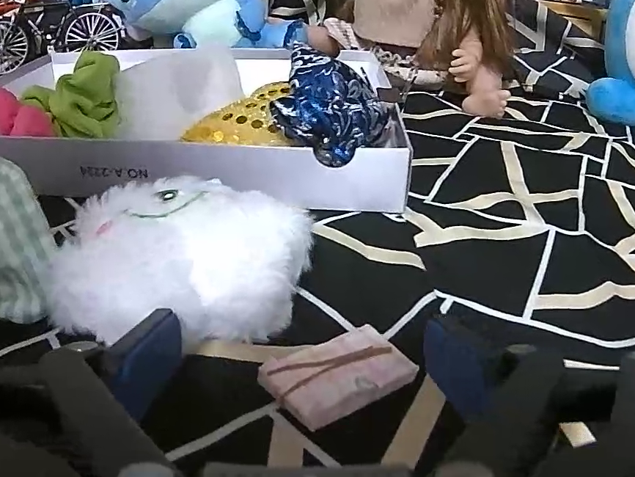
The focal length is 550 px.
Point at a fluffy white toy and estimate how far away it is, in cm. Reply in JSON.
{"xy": [210, 252], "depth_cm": 17.6}
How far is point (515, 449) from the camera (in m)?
0.066
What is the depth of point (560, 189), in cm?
30.4
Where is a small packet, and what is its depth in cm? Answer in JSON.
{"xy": [328, 381], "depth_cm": 16.6}
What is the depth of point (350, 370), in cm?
17.0
